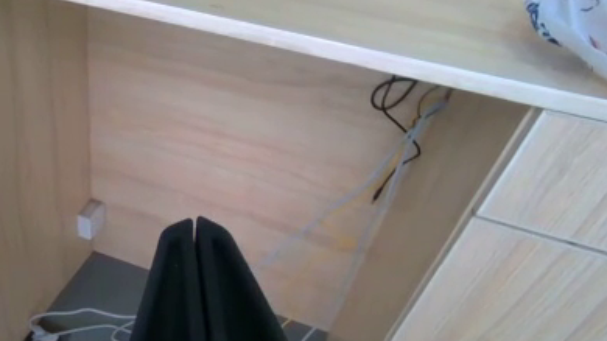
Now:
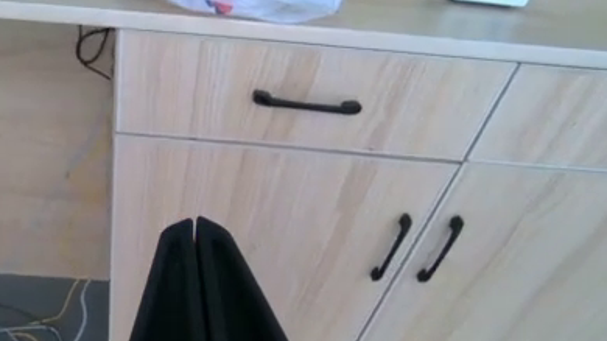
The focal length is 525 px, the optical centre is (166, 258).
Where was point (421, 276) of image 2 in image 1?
out of view
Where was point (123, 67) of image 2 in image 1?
[524, 151]
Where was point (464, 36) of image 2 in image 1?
out of view
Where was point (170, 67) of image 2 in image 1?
[590, 162]
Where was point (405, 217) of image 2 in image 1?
out of view
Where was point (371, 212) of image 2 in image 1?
out of view
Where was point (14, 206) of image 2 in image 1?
[244, 230]
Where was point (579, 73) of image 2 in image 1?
out of view
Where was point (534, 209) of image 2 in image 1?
out of view
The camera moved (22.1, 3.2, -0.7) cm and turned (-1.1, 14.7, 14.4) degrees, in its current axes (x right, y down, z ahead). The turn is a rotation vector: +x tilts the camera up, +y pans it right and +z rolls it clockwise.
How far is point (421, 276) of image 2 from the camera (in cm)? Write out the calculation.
Same point in image 1: out of view, so can't triangulate
Depth: about 81.7 cm
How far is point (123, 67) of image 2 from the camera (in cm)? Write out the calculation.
Same point in image 1: (524, 151)
Lens distortion: small
Without the rotation = (524, 151) rotated by (1.1, -14.7, -14.4) degrees = (322, 93)
Shift in x = 322 - 123 = 199 px
Pixels from centre = 322 - 166 = 156 px
Depth = (focal length * move right - pixels from centre * move ahead) / shift = (525 * 22.1 - 156 * (-0.7)) / 199 = (11602.5 - (-109.2)) / 199 = 11711.7 / 199 = 58.9 cm
